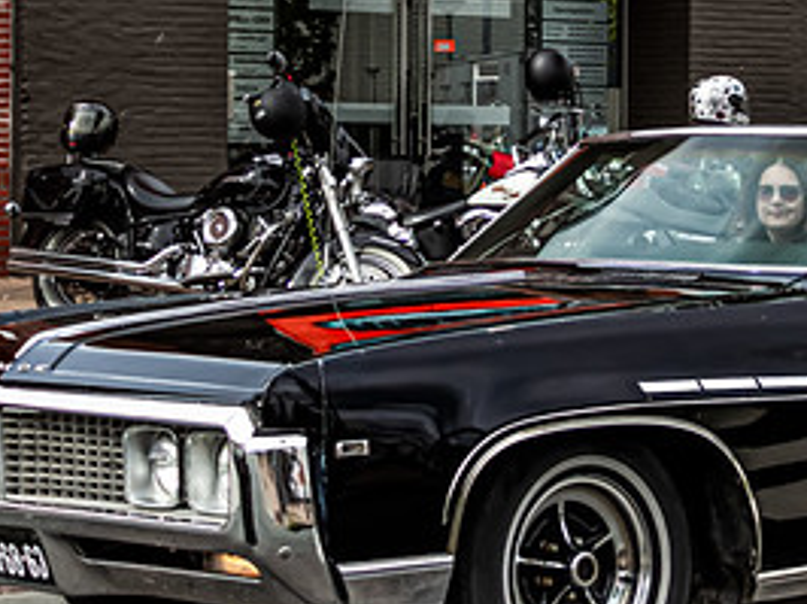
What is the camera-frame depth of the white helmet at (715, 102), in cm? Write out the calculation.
Edges: (688, 99), (748, 99)
Physical size parallel to the image plane: about 33.8 cm
Apparent size = 748 - 688 = 60 px
Focal length: about 2320 px
Distance = focal length * physical size / apparent size = 2320 * 33.8 / 60 = 1306.9 cm
